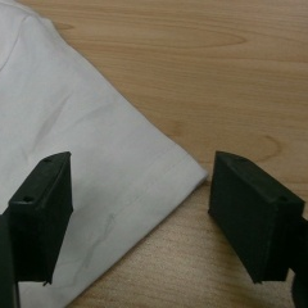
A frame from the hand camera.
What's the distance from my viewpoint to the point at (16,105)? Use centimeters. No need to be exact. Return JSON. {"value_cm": 13}
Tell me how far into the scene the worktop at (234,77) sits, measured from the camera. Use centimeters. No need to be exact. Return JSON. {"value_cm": 14}
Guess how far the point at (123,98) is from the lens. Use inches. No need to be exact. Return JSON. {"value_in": 5}
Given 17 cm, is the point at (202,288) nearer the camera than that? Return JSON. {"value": true}
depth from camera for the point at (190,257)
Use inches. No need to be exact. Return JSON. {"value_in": 4}
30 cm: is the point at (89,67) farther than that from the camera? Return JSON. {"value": false}
